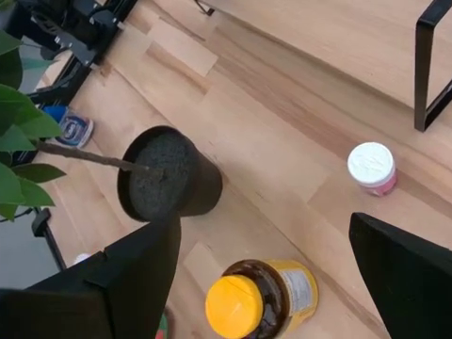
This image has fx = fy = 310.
Projected onto the approach axis, the distance from the fingertips to the small white-capped bottle comes to 15.7 centimeters.
Along the camera's viewing axis, the yellow cap is 23.8 centimeters out.
In the gripper frame, the yellow cap's up/down displacement from the approach line is 12.0 centimeters down.
Aligning the TCP with the small white-capped bottle requires a shift to the right.
